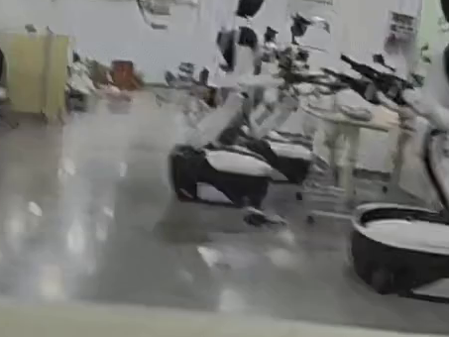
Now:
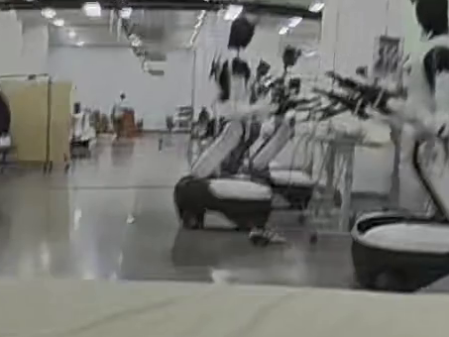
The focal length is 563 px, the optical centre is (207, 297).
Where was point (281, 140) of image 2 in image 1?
[284, 111]
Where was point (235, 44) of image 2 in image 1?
[243, 11]
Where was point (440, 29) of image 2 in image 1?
out of view
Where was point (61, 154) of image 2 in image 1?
[56, 107]
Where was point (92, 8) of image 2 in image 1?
out of view
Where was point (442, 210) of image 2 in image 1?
out of view
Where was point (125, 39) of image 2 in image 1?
out of view
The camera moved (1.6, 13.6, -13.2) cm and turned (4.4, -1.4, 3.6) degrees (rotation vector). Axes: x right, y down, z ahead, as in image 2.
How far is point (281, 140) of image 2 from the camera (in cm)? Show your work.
Same point in image 1: (284, 111)
Lens distortion: too large to triangulate
Depth ≈ 518.6 cm
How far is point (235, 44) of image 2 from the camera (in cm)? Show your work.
Same point in image 1: (243, 11)
Lens distortion: too large to triangulate
Depth ≈ 385.9 cm
